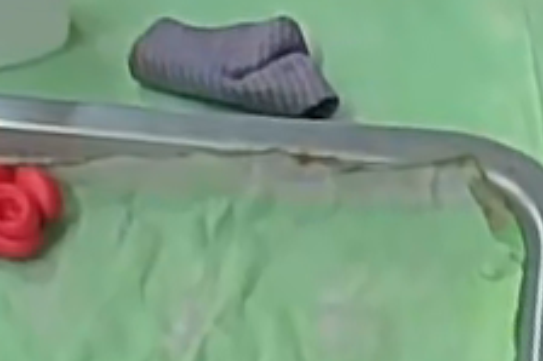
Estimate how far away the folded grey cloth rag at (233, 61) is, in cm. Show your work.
Edges: (127, 60), (321, 68)
Actual size: about 5.4 cm
Apparent size = sqrt((321 - 127)^2 + (68 - 60)^2) = 194 px
Focal length: about 1400 px
Depth = focal length * actual size / apparent size = 1400 * 5.4 / 194 = 39.0 cm
